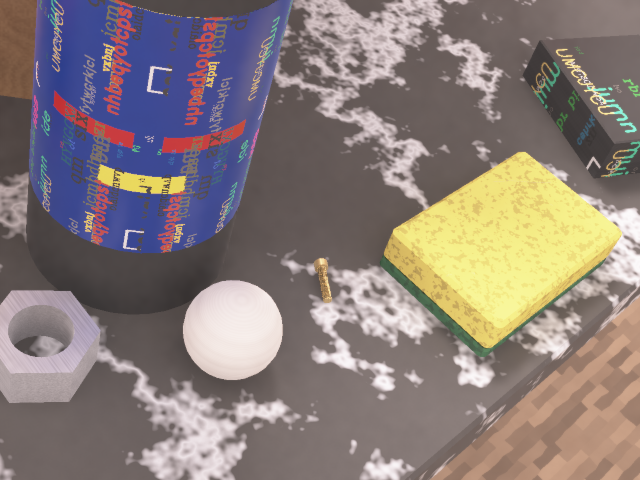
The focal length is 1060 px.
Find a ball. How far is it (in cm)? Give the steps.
Position in the image: (232, 330)
Opposite edges: (198, 365), (267, 295)
Size in pixels = sqrt((267 - 198)^2 + (365 - 295)^2) = 98 px
True size ≈ 3.8 cm
Distance = focal length * true size / size in pixels = 1060 * 3.8 / 98 = 41.1 cm
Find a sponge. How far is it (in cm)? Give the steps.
Position in the image: (499, 251)
Opposite edges: (455, 191), (547, 307)
Size in pixels = sqrt((547 - 455)^2 + (307 - 191)^2) = 148 px
True size ≈ 6.9 cm
Distance = focal length * true size / size in pixels = 1060 * 6.9 / 148 = 49.4 cm
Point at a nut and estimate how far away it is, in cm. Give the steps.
Position in the image: (52, 323)
Opposite edges: (50, 291), (50, 401)
Size in pixels = 401 - 291 = 110 px
True size ≈ 4.3 cm
Distance = focal length * true size / size in pixels = 1060 * 4.3 / 110 = 41.4 cm
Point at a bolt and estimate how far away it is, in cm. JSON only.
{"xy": [323, 278], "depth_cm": 47.5}
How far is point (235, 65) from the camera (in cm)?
35.6
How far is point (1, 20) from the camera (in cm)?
47.7
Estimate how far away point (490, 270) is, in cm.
47.4
